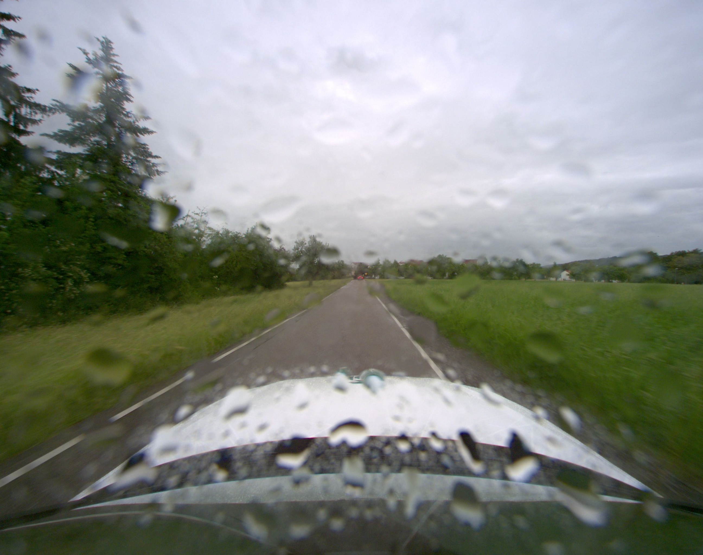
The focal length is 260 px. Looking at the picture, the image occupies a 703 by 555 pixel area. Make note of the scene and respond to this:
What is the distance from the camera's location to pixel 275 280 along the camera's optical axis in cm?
3644

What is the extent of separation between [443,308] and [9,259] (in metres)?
14.7

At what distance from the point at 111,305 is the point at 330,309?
10.8 m

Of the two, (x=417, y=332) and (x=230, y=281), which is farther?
(x=230, y=281)

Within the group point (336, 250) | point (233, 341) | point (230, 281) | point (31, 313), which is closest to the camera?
point (233, 341)

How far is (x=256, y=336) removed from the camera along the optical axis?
747cm

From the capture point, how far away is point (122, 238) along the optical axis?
12858 millimetres

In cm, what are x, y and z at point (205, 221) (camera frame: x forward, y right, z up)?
(2821, -1612, 576)

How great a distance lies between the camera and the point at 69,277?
11.1 m

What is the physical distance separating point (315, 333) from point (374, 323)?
2.32m

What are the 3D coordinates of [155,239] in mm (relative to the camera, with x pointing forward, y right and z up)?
(14013, -10706, 1911)

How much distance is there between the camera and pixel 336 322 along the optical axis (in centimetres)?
934

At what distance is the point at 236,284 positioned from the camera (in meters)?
25.6

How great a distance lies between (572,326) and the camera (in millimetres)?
5344

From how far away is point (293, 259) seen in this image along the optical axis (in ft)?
139

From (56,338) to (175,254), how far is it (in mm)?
10760

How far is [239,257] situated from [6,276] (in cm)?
1507

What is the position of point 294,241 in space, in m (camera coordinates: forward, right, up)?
(41.59, -9.72, 5.42)

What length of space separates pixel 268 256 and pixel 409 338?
959 inches

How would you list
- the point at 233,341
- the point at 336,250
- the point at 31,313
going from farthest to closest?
the point at 336,250 > the point at 31,313 > the point at 233,341

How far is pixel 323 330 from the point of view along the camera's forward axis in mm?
7789

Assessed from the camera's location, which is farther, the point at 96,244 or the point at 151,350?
the point at 96,244

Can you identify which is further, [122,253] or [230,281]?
[230,281]
